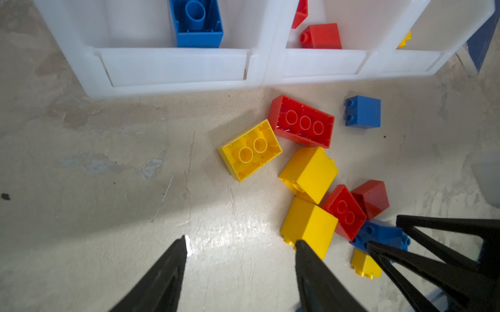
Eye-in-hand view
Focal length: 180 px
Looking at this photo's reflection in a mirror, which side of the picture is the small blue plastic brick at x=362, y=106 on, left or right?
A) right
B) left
B
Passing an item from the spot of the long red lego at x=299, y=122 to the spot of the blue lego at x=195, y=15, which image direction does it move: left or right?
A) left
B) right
A
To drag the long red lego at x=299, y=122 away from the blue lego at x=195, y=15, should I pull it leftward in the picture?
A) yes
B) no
B
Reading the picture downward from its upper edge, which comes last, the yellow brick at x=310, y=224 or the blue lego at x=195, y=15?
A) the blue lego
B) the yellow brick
B
